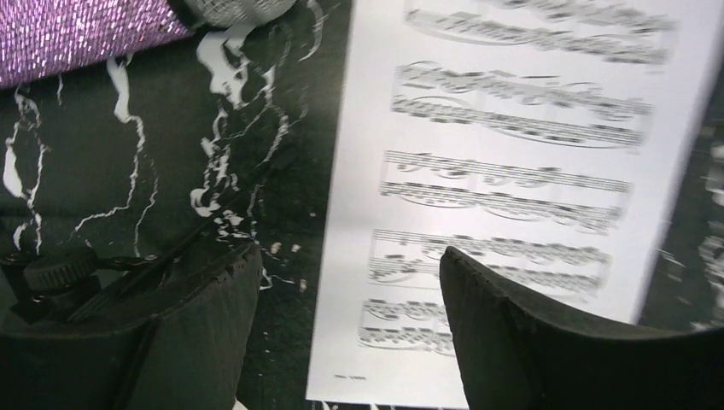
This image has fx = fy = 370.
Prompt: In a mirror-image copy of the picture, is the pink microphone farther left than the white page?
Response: no

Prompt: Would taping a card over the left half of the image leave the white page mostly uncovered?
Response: yes

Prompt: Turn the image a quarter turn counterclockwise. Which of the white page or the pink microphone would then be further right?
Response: the white page

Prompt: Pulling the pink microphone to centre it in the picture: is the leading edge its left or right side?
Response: right

